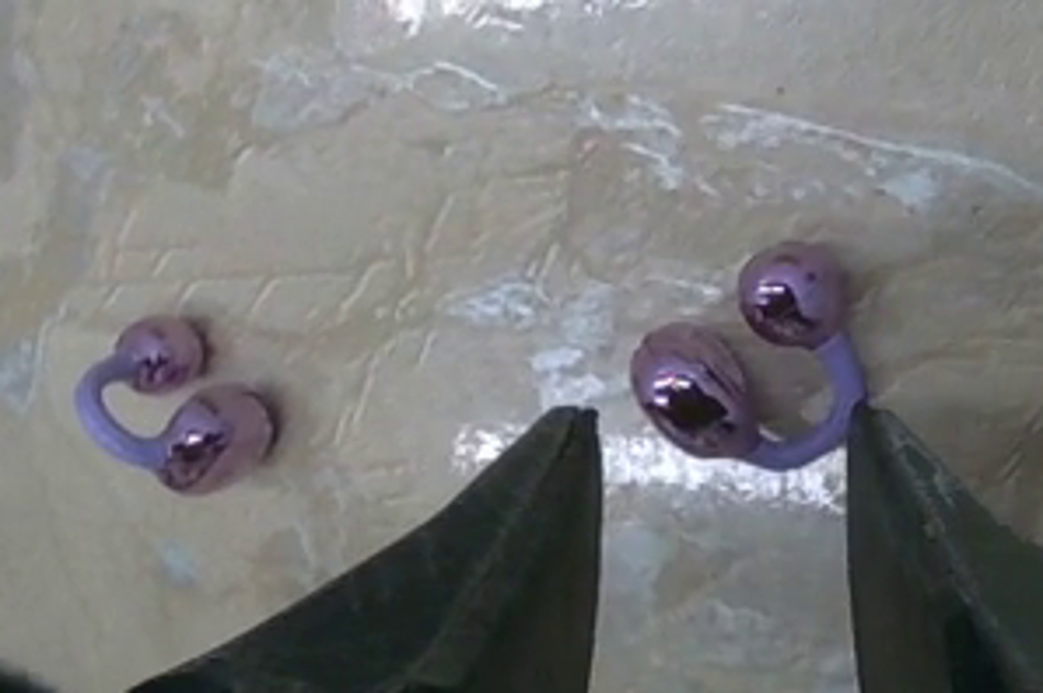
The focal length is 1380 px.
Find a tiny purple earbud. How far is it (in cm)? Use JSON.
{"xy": [218, 435], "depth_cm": 20.3}
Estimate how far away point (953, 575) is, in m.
0.096
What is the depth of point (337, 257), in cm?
20.5
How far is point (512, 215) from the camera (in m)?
0.191
